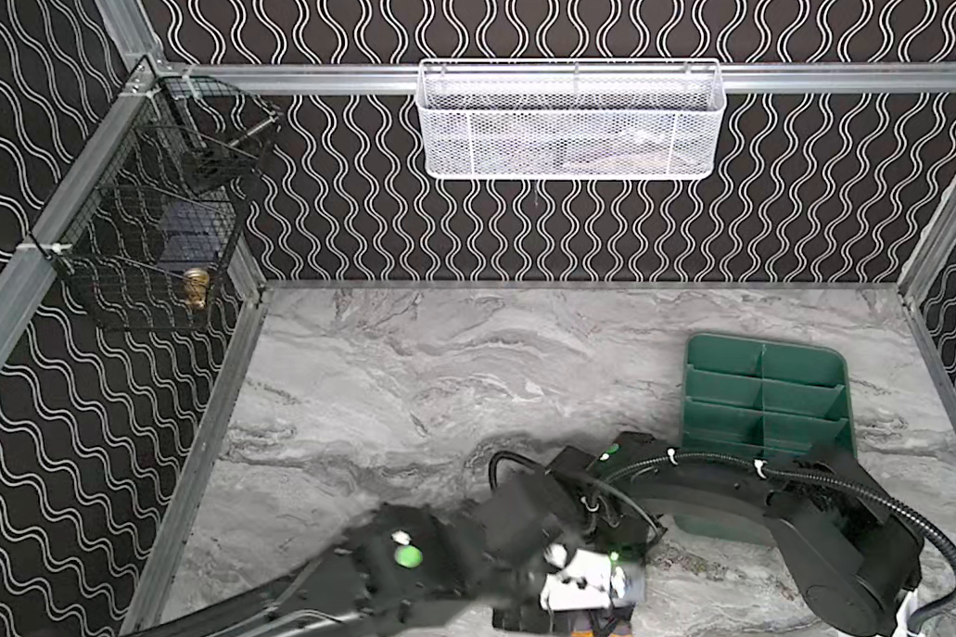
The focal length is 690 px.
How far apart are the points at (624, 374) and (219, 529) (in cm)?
63.3
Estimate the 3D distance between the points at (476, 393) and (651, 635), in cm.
44.1
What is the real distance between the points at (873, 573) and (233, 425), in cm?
89.9
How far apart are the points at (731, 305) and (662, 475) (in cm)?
63.3
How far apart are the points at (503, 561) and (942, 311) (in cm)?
100.8
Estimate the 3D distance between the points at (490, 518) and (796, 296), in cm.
87.8
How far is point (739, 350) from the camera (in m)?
1.044
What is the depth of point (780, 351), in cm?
104.2
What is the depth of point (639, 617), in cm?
86.9
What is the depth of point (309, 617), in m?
0.453
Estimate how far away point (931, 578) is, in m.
0.902
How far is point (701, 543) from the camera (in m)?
0.930
